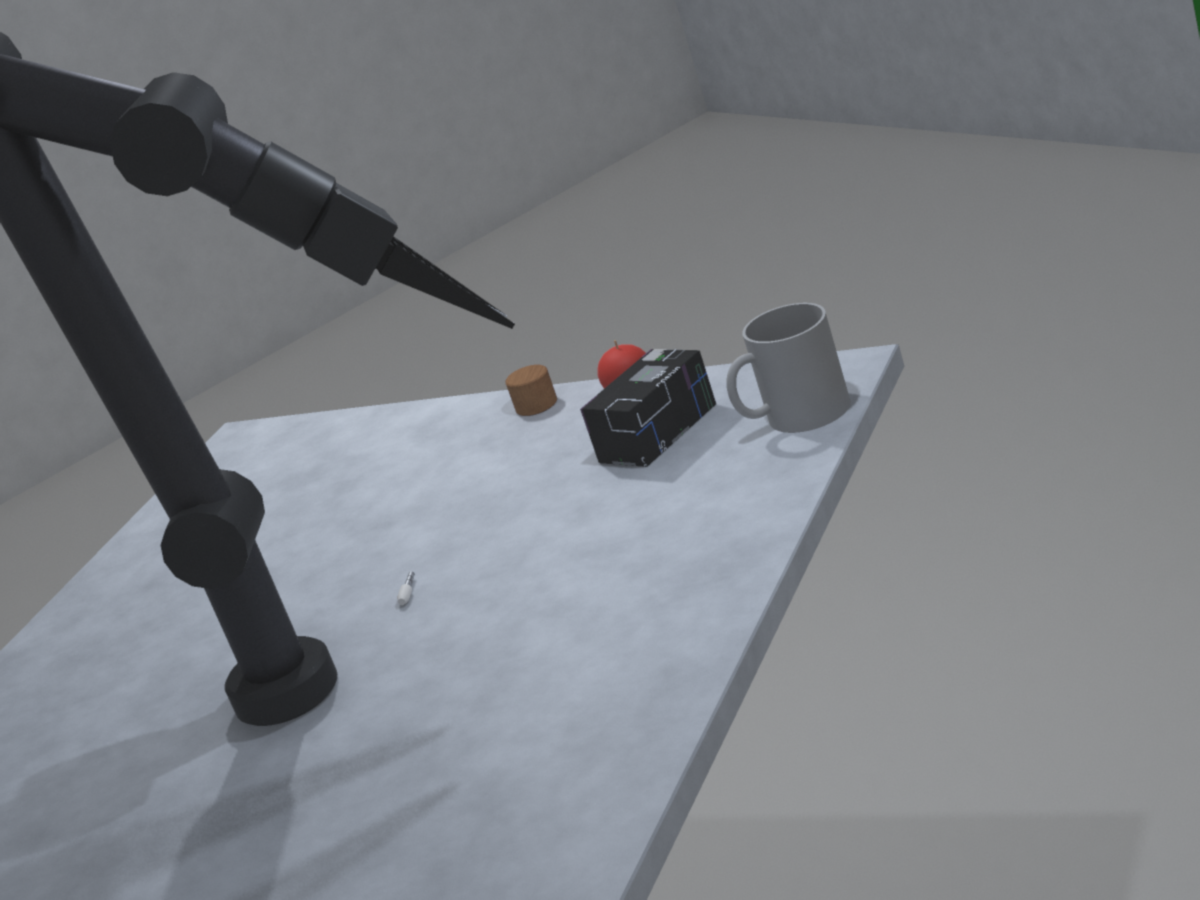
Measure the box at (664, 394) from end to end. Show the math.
Actual size ≈ 15.1 cm
Edges: (595, 453), (703, 362)
Size in the image = √((703 - 595)² + (453 - 362)²) = 141 px
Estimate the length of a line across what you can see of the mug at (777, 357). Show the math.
Actual size ≈ 13.0 cm
Edges: (765, 312), (798, 431)
Size in the image = √((798 - 765)² + (431 - 312)²) = 123 px
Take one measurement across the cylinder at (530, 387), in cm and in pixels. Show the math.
Actual size ≈ 5.7 cm
Edges: (523, 367), (539, 413)
Size in the image = √((539 - 523)² + (413 - 367)²) = 49 px
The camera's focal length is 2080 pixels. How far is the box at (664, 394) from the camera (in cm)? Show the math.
Distance from the camera = focal length · actual size / size in the image = 2080 · 15.1 / 141 = 222.8 cm
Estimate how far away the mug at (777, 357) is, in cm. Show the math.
Distance from the camera = focal length · actual size / size in the image = 2080 · 13.0 / 123 = 219.8 cm
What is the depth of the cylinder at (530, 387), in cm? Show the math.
Distance from the camera = focal length · actual size / size in the image = 2080 · 5.7 / 49 = 242.0 cm
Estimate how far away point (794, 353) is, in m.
2.06
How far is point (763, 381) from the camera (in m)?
2.09
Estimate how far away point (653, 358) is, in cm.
220.7
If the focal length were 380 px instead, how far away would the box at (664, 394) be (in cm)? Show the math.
Distance from the camera = focal length · actual size / size in the image = 380 · 15.1 / 141 = 40.7 cm
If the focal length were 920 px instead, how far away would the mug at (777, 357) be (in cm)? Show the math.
Distance from the camera = focal length · actual size / size in the image = 920 · 13.0 / 123 = 97.2 cm
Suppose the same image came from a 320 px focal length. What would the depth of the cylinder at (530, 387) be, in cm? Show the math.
Distance from the camera = focal length · actual size / size in the image = 320 · 5.7 / 49 = 37.2 cm
